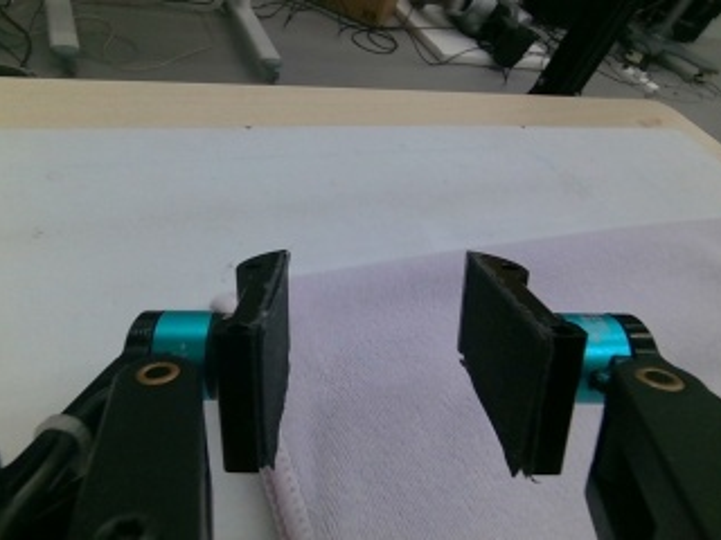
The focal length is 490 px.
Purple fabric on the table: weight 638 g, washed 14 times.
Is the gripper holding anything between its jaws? No, the jaws are open and empty.
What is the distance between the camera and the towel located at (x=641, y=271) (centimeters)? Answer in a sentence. The distance from the camera to the towel located at (x=641, y=271) is 27.7 centimetres.
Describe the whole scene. Two black gripper jaws with bright teal parts reach over a white table with a pale wooden edge. A light purple cloth lies on the table beneath them. Beyond the table, there are cables and equipment on a grey floor.
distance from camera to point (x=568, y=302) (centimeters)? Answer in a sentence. Looking through the camera, point (x=568, y=302) is about 24.0 centimetres away.
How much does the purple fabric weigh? The purple fabric weighs 638 g.
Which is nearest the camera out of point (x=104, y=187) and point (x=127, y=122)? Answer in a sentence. Of point (x=104, y=187) and point (x=127, y=122), the shallower in depth is point (x=104, y=187).
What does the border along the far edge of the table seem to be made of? It seems to be made of light-coloured wood.
